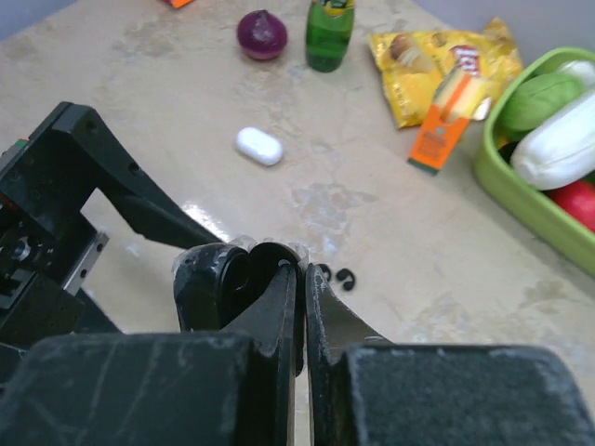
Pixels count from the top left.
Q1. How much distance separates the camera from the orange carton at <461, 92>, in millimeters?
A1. around 423 mm

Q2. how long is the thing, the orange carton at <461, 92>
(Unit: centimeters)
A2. around 12.9 cm

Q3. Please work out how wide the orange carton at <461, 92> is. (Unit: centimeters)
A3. around 4.7 cm

